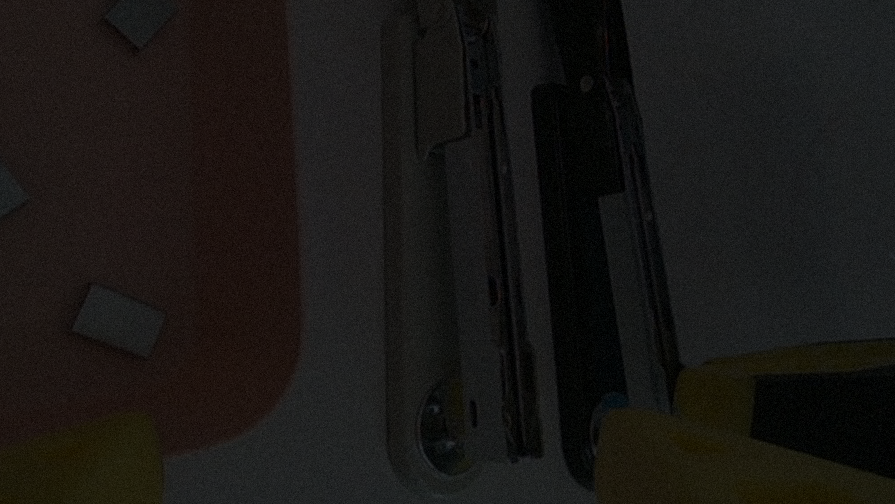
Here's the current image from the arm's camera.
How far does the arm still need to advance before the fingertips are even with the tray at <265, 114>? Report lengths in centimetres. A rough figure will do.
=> About 9 centimeters
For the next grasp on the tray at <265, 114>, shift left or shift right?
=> Left
